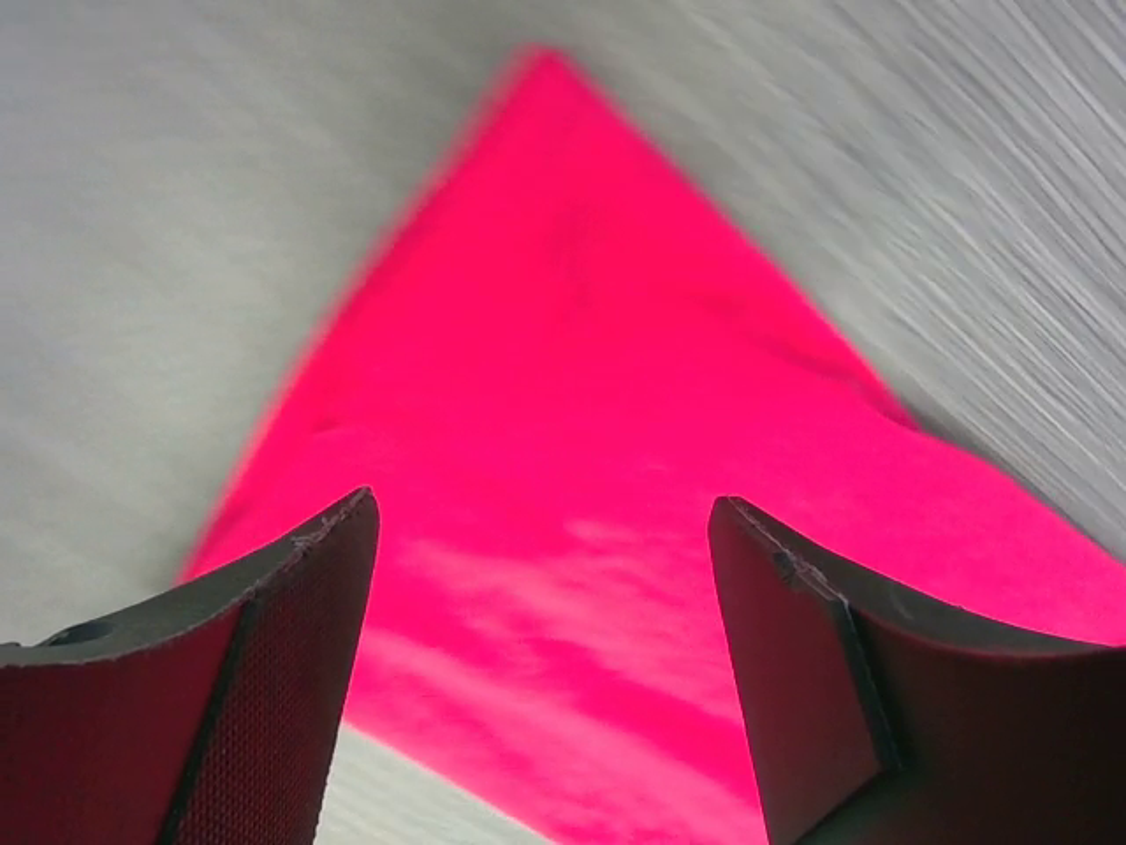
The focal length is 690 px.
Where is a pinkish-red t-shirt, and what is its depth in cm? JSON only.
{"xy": [581, 405], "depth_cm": 21.2}
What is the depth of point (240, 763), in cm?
8.3
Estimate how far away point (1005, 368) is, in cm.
21.2
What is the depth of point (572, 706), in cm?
25.0
